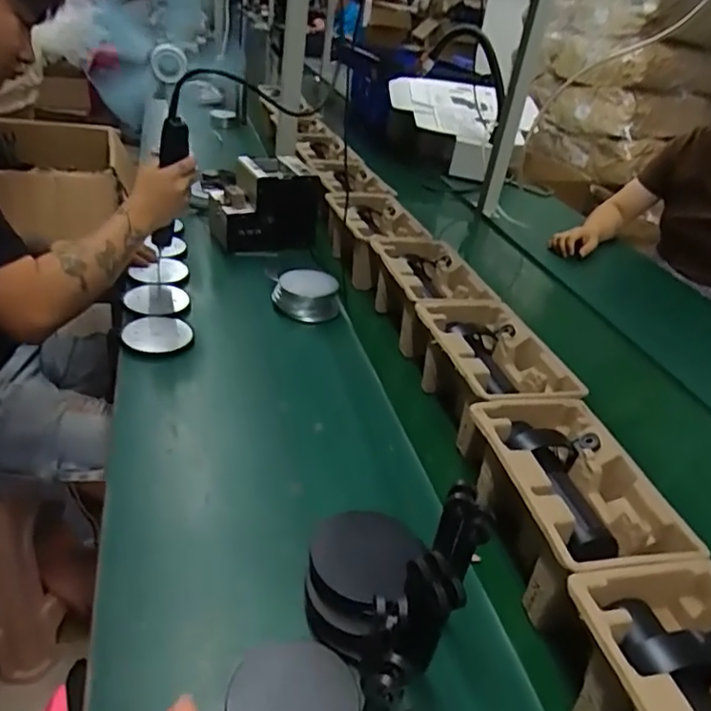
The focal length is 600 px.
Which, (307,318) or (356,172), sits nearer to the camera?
(307,318)

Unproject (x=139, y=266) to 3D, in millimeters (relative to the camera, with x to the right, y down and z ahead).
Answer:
(-364, -150, 1004)

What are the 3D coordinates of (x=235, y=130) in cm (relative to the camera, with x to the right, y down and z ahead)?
(-38.3, -72.2, 190.7)

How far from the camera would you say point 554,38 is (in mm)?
2392

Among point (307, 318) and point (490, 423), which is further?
point (307, 318)

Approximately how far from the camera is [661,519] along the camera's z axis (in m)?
0.552

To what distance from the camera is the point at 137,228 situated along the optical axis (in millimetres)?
912

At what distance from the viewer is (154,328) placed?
85.9 cm

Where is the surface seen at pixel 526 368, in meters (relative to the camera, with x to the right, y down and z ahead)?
(0.226, 0.017, 0.786)

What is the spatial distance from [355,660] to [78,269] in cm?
60.1

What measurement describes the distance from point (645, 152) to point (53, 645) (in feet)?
7.382

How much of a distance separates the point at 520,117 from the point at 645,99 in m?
0.905

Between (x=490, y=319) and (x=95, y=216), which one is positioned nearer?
(x=490, y=319)

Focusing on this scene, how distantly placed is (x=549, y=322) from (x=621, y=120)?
0.917 m

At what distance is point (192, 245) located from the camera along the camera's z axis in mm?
1124

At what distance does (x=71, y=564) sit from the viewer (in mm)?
1085

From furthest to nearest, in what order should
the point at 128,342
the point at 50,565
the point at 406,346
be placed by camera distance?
the point at 50,565 > the point at 406,346 > the point at 128,342

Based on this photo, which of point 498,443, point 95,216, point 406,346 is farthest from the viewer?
point 95,216

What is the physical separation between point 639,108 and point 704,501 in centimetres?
144.2

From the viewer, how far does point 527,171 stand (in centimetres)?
230.9

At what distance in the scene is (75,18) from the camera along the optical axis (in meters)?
1.605

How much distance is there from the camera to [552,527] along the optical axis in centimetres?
51.4

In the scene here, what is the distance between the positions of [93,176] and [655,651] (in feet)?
3.936
